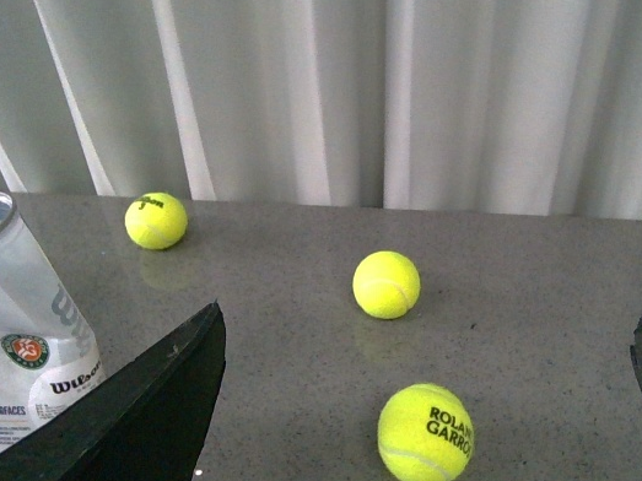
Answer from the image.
1. How far do I need to slide sideways to line up with the can near (31, 329)?
A: right by 20.3 cm
B: left by 20.3 cm
B
2. How much does the wrist need to advance for the fingertips to be even with the can near (31, 329)?
A: 8.6 cm
B: 6.0 cm
C: 12.4 cm
D: 4.2 cm
C
3. Given the wrist camera frame, should the end effector be moved up or down to point directly at the can near (31, 329)?
A: up
B: down
B
